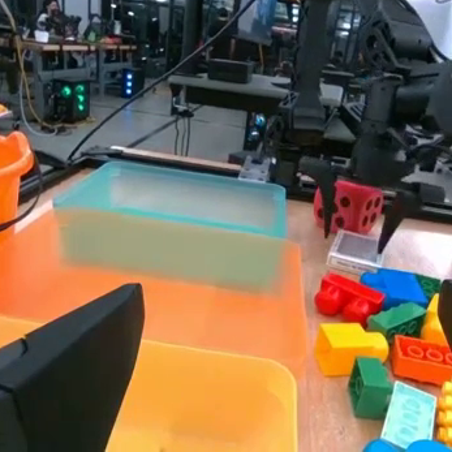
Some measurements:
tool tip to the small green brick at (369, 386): 23 centimeters.
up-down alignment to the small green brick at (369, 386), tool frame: 16 centimeters down.
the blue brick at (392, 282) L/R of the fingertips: Right.
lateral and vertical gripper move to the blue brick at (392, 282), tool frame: 14 centimeters right; 16 centimeters down.
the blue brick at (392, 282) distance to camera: 45 centimeters.
